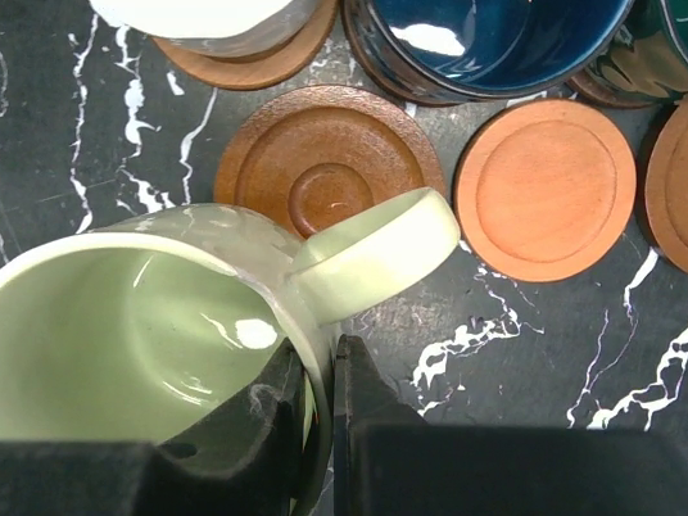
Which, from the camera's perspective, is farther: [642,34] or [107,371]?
[642,34]

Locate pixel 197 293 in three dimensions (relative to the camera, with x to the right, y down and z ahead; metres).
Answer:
(-0.045, 0.011, 0.171)

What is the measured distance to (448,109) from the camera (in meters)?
0.267

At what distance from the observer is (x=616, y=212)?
275 millimetres

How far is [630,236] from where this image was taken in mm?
285

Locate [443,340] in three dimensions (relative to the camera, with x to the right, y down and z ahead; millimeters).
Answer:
(53, 44, 296)

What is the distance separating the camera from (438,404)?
0.305m

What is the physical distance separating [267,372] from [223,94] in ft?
0.608

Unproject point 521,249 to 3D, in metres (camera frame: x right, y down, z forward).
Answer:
(0.089, -0.004, 0.279)

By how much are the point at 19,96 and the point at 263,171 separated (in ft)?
0.383

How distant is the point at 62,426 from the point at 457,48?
21.7cm

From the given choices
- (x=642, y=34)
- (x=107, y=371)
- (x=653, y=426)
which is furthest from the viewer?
(x=653, y=426)

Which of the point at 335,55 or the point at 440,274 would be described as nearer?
the point at 335,55

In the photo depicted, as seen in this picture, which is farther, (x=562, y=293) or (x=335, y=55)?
(x=562, y=293)

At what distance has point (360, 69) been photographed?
0.857 feet

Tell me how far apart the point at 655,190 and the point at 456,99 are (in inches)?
5.45

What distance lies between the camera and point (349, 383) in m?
0.103

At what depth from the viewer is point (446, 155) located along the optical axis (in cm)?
27.2

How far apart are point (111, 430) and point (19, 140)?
171 millimetres

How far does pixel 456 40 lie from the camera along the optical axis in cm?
25.4

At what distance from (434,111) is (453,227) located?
152 mm

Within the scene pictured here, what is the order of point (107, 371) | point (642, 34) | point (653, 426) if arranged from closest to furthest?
point (107, 371), point (642, 34), point (653, 426)

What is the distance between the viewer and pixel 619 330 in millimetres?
298
